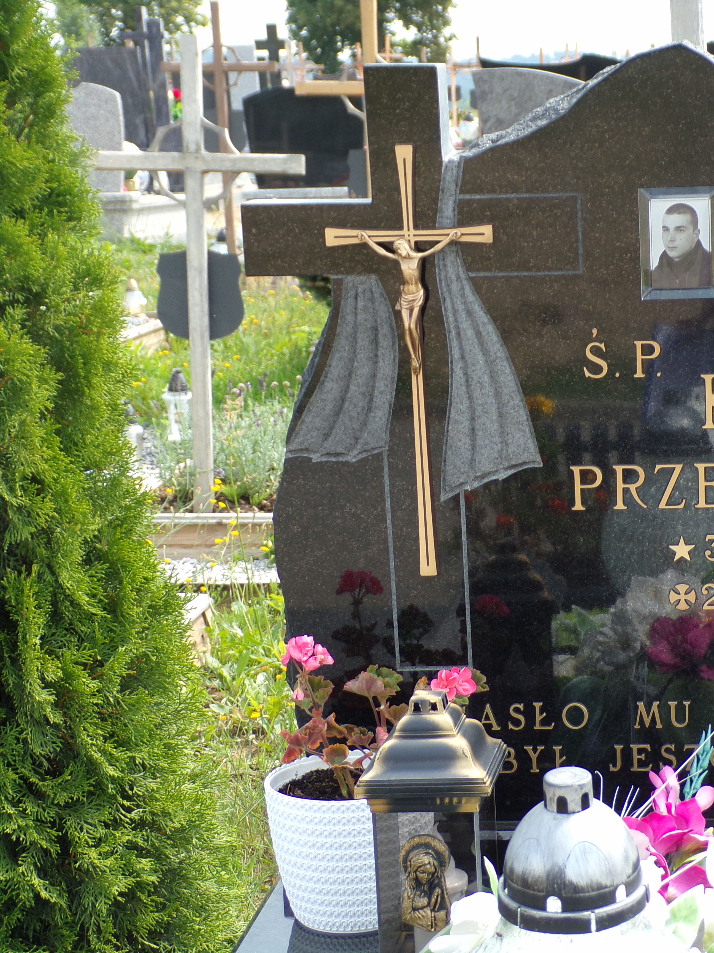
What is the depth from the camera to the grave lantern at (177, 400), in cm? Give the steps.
Edges: (180, 369), (168, 441)
Real size across the view ~ 22.3 cm
Size in pixels = sqrt((180 - 168)**2 + (441 - 369)**2) = 73 px
Focal length ~ 2060 px
Distance = focal length * real size / size in pixels = 2060 * 22.3 / 73 = 629.3 cm
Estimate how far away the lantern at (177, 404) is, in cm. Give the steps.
Edges: (180, 369), (170, 441)
Real size across the view ~ 22.5 cm
Size in pixels = sqrt((180 - 170)**2 + (441 - 369)**2) = 73 px
Distance = focal length * real size / size in pixels = 2060 * 22.5 / 73 = 634.9 cm
